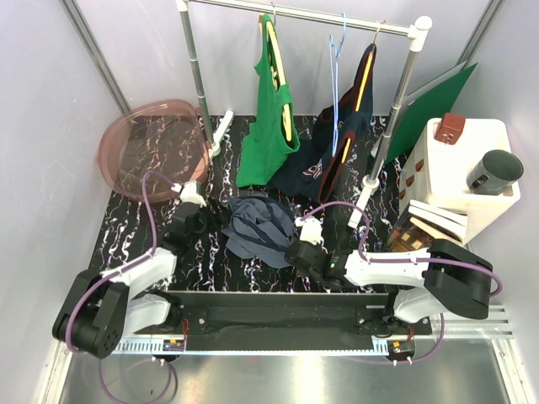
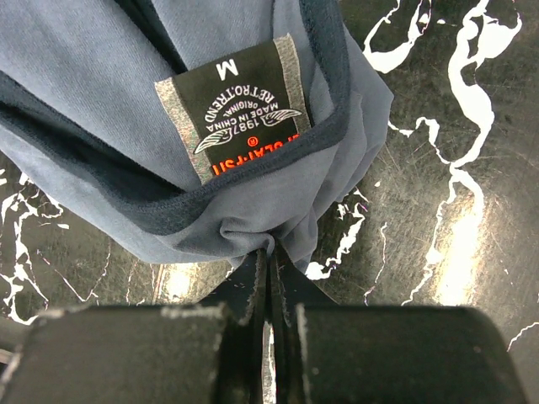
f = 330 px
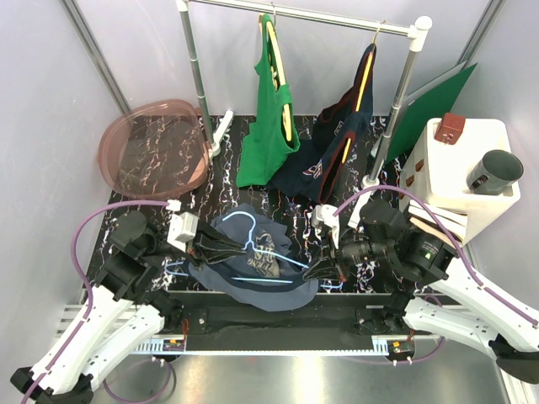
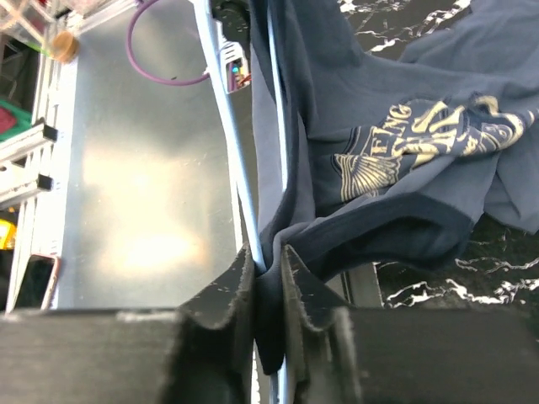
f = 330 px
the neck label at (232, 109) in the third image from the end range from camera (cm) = 10
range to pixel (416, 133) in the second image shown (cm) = 15
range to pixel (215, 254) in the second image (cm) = 13
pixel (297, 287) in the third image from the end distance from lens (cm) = 9
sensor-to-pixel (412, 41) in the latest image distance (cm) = 42
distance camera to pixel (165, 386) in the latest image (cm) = 3
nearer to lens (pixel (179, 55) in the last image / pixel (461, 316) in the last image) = pixel (461, 316) in the last image
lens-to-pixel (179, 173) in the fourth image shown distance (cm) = 50
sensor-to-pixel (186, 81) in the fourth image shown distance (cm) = 54
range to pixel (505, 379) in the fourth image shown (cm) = 3
